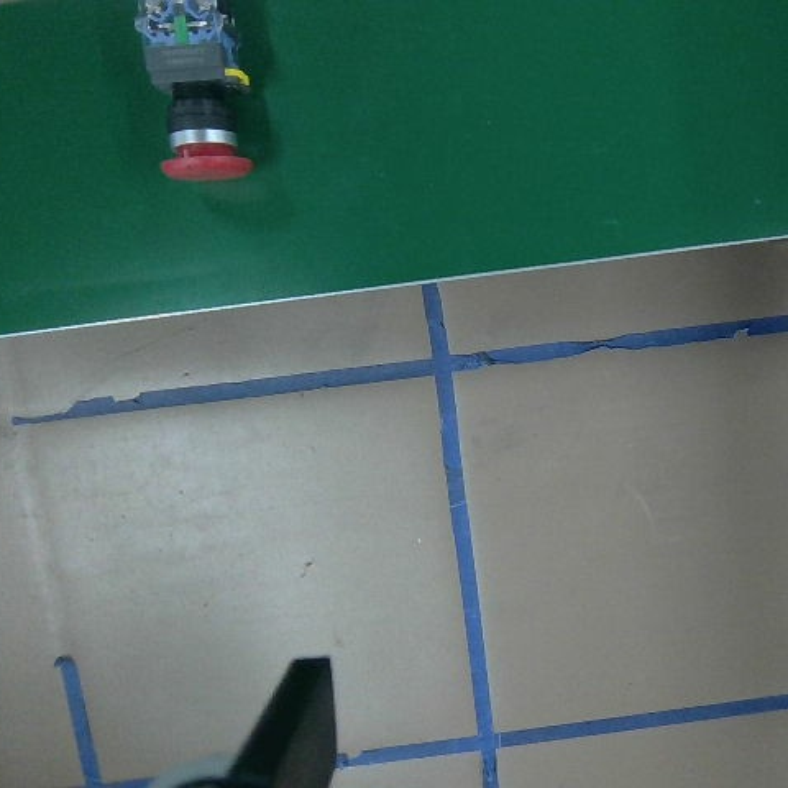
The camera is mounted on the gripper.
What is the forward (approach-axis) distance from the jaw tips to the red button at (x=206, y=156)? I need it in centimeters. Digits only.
19.5

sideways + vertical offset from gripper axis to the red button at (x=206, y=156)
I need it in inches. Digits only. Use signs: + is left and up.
+5.7, +5.6

